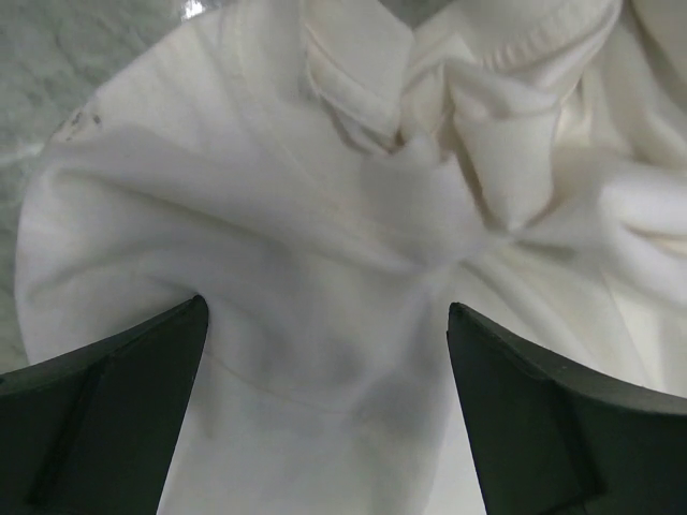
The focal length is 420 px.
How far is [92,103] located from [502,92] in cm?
11.9

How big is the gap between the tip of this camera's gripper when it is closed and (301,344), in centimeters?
1.9

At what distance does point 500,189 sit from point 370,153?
0.042 m

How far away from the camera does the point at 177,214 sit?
134 millimetres

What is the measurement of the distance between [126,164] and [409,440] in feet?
0.518

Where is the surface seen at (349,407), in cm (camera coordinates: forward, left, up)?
(17.6, -0.3, -6.2)

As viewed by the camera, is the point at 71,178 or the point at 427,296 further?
the point at 427,296

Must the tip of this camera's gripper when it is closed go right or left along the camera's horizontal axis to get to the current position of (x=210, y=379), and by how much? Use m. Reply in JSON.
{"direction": "left", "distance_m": 0.044}

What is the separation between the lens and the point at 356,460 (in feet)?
0.617

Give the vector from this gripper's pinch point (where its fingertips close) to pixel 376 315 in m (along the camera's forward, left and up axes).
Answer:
(0.011, -0.019, -0.003)

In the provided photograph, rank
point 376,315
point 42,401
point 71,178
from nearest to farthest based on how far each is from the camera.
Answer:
point 42,401
point 71,178
point 376,315

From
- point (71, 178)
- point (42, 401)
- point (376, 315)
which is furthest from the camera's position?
point (376, 315)

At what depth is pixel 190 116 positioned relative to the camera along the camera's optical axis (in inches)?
4.94

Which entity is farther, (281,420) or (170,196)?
(281,420)

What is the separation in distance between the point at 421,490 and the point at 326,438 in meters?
0.057

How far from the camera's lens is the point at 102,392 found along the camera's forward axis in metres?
0.086

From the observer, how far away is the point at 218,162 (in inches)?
5.09

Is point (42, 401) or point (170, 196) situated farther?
point (170, 196)

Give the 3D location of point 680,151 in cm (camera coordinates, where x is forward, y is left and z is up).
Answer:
(13.0, -10.6, 3.4)

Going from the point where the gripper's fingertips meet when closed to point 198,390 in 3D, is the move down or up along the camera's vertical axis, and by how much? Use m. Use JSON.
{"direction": "down", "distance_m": 0.032}

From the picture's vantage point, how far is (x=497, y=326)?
0.118m

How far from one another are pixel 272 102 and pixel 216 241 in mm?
48

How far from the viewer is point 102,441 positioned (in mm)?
87

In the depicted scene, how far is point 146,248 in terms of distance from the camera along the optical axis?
0.135 meters

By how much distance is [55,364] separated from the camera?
8.8 centimetres

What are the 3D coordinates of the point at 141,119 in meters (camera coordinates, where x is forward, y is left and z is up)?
(0.123, 0.059, 0.041)

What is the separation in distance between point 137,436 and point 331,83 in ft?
0.361
